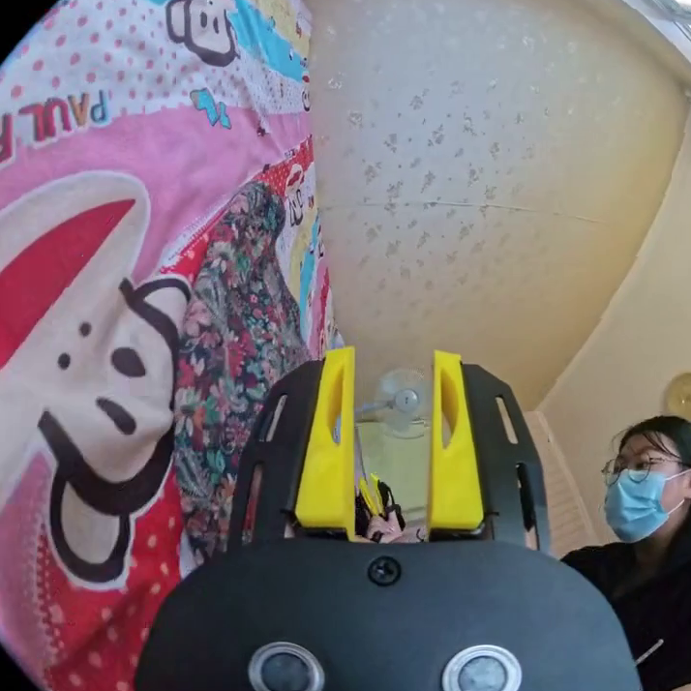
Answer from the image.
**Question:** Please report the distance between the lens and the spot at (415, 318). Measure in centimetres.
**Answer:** 162.3 centimetres.

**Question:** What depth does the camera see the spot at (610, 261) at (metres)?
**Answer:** 1.271 metres.

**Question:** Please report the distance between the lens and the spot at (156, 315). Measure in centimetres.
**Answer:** 17.4 centimetres.

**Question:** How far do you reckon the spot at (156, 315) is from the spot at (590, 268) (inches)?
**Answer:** 85.8 inches.

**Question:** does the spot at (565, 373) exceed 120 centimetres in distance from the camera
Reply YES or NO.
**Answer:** YES.

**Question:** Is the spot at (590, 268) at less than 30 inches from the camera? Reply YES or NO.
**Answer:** NO.

